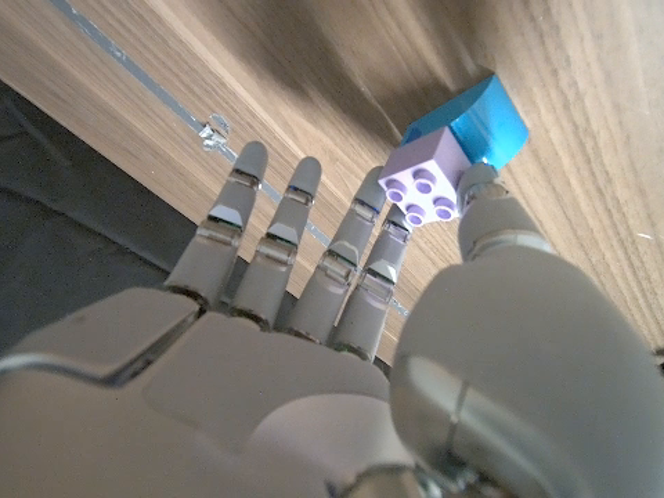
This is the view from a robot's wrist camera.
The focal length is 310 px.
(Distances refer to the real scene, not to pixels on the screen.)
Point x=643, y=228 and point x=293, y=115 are 19.9 cm apart.
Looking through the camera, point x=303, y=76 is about 17.2 cm away.
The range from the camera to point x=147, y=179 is 42.8 cm.
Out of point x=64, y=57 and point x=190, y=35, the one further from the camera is point x=64, y=57.
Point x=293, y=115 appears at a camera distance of 20.0 cm.
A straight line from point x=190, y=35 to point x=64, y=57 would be 16.9 cm long.
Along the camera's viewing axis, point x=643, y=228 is 15.2 cm out.
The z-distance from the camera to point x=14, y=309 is 38.4 cm.
